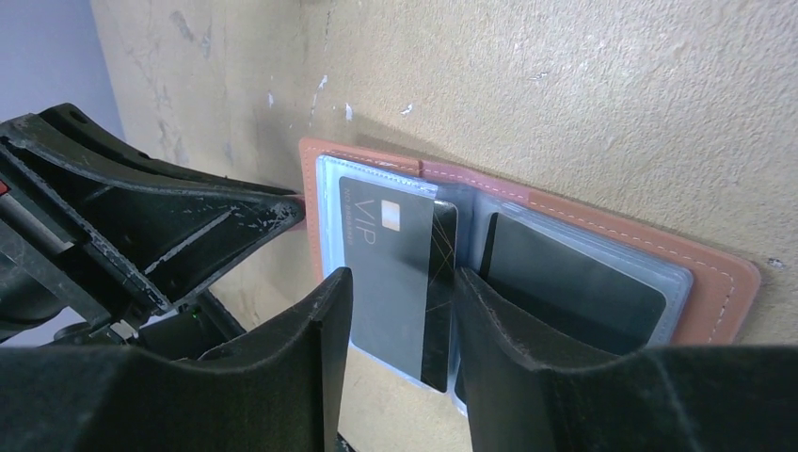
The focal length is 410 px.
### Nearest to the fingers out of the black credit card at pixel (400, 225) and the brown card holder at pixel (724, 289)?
black credit card

